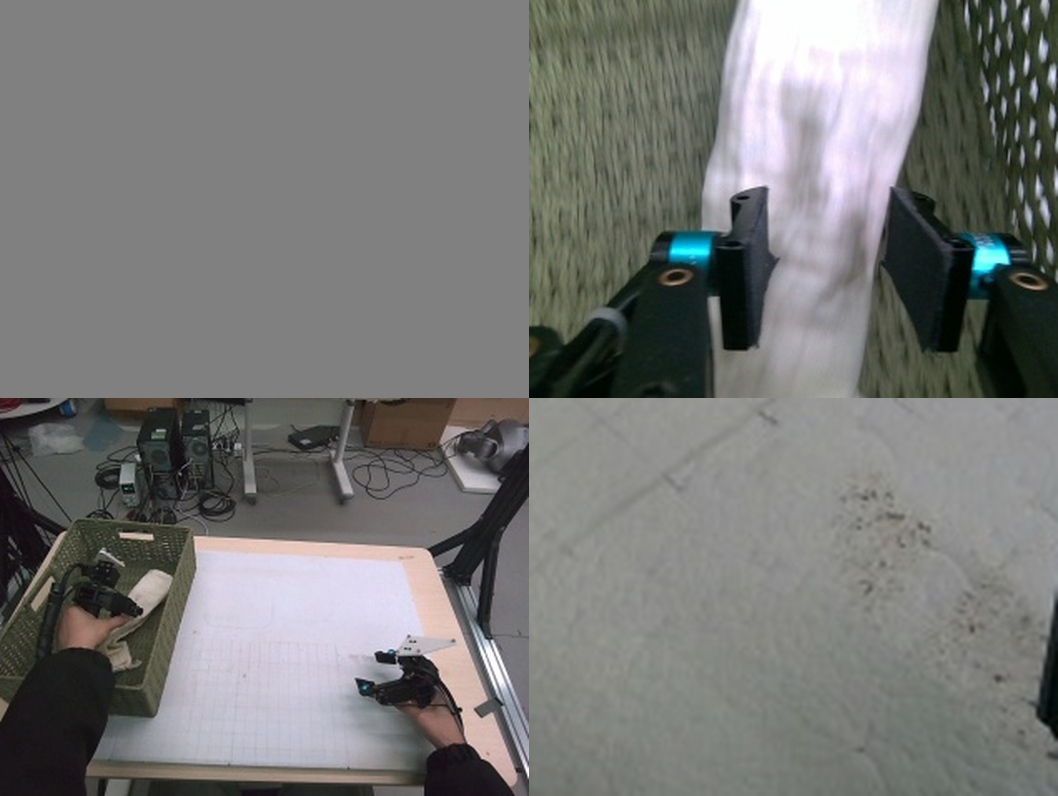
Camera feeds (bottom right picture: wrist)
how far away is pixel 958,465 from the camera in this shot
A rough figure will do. About 15 centimeters
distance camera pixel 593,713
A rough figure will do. About 12 centimeters
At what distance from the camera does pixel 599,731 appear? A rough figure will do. About 12 centimeters
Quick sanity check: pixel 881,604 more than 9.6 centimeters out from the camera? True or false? True
